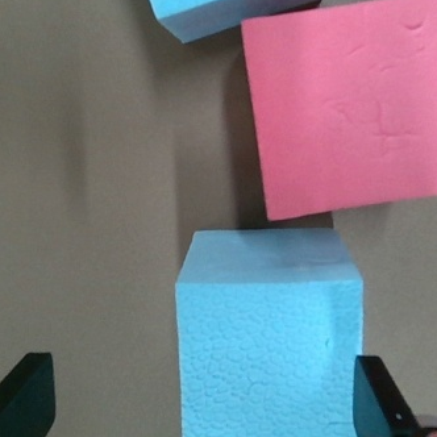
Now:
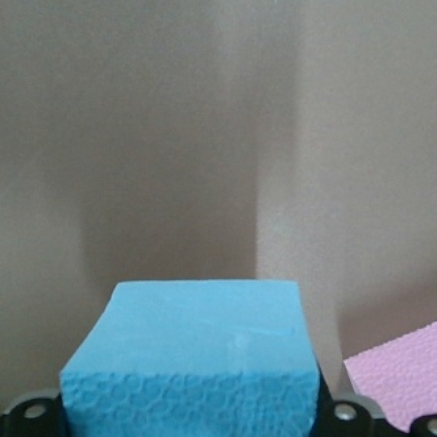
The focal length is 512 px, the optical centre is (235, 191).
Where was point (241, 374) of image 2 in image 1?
moved
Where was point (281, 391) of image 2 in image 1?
moved
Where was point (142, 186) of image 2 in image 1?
out of view
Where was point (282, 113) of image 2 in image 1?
out of view
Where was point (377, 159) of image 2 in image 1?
out of view
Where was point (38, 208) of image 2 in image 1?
out of view
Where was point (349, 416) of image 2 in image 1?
on the gripper
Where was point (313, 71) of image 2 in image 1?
out of view
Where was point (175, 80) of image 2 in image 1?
out of view
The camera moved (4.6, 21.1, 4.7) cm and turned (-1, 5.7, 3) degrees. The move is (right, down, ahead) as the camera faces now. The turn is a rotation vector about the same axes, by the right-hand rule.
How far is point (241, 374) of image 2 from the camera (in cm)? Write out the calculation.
Match in image 1: it moved, so can't triangulate
Depth by eye ≈ 11.3 cm
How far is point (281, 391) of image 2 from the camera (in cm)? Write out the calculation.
Match in image 1: it moved, so can't triangulate
Depth by eye ≈ 11.3 cm
